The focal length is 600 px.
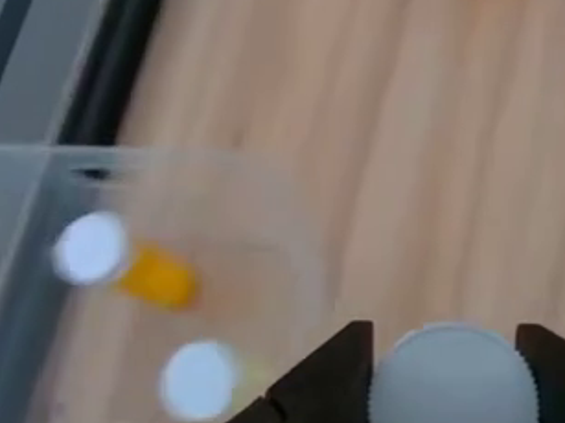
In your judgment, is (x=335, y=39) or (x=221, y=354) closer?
(x=221, y=354)

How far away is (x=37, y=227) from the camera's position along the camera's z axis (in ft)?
0.95

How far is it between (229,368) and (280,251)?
0.275 ft

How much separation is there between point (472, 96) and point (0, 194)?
7.86 inches

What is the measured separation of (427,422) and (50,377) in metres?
0.24

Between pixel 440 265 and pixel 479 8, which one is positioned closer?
pixel 440 265

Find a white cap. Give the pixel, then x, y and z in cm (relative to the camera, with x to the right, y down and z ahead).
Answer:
(448, 412), at (2.4, 2.9, 8.2)

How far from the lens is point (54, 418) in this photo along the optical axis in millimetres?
278

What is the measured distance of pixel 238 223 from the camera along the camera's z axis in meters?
0.28

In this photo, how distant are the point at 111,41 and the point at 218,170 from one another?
3.05 inches

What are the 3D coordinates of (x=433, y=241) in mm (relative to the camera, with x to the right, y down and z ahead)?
(64, 13, 249)

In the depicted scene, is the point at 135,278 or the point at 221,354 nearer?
the point at 221,354

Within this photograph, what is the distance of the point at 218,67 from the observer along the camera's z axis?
0.31m

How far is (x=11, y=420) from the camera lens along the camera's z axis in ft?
0.91

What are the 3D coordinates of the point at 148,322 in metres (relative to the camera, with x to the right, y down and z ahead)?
(-0.059, 0.050, 0.279)

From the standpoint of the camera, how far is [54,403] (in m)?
0.28

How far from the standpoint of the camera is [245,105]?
29.5 cm

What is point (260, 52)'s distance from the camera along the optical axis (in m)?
0.30
